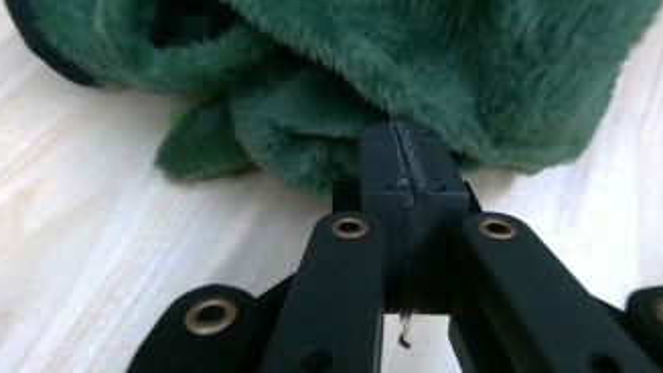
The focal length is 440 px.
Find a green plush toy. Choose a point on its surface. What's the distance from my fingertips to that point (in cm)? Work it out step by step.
Where the fingertips would meet: at (396, 155), depth ~ 11.2 cm
Green plush toy: at (331, 7), depth ~ 11.5 cm
Forward = object depth - fingertip depth = 11.5 - 11.2 = 0.3 cm
Right of the fingertips ~ -1.7 cm
Down from the fingertips ~ -3.9 cm
Straight-line distance = sqrt(forward**2 + right**2 + down**2) = sqrt(0.3**2 + (-1.7)**2 + (-3.9)**2) = 4.3 cm
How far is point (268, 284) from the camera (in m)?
0.130
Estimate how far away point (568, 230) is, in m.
0.147
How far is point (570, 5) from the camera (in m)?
0.099
